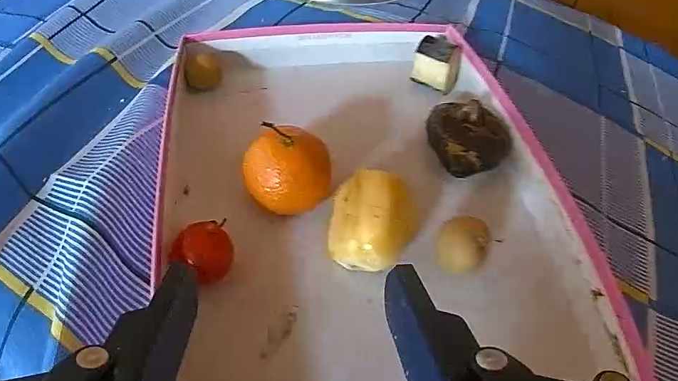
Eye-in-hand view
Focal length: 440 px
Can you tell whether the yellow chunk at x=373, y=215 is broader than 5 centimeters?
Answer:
no
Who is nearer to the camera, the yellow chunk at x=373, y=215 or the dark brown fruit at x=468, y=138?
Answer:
the yellow chunk
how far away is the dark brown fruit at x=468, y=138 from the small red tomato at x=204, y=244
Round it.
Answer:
~14 centimeters
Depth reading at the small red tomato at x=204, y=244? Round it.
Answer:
~17 centimeters
